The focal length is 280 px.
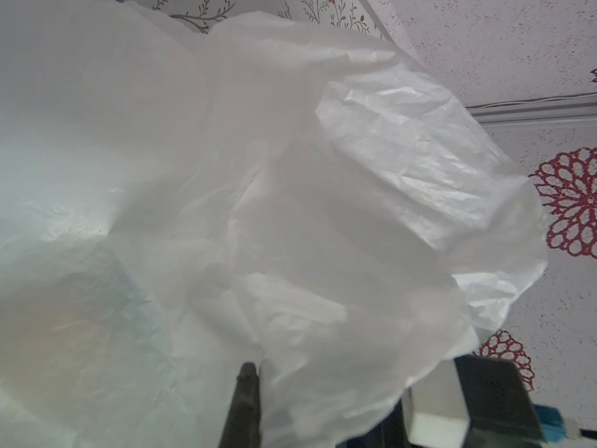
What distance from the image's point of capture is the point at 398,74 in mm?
133

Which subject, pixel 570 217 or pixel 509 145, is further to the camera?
pixel 509 145

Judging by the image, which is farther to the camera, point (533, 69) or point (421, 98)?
point (533, 69)

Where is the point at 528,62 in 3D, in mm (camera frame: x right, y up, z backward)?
(422, 283, -573)

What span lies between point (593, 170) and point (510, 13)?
0.369 m

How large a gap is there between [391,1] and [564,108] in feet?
1.521

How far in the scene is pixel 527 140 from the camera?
70.9cm

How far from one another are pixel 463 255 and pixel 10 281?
22.3 cm

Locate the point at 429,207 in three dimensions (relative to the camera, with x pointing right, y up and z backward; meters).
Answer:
(0.057, 0.007, -0.134)

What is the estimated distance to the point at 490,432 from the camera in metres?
0.118

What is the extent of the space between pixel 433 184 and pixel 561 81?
2.293ft

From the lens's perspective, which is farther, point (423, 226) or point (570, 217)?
point (570, 217)

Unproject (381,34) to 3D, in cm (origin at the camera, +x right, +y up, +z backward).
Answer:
(13.1, 28.6, -46.7)

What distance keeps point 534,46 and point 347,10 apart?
14.60 inches

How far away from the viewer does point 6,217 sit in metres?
0.128

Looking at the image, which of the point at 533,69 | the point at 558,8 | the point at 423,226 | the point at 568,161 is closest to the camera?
the point at 423,226

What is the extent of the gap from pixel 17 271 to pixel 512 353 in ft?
2.712

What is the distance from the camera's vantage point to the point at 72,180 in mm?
142

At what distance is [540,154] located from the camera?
692 mm

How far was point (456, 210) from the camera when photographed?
0.136 meters

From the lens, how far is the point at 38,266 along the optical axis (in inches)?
5.60

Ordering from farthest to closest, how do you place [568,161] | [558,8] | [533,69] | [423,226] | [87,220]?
[568,161] → [533,69] → [558,8] → [87,220] → [423,226]

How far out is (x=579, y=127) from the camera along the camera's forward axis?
66.3 cm
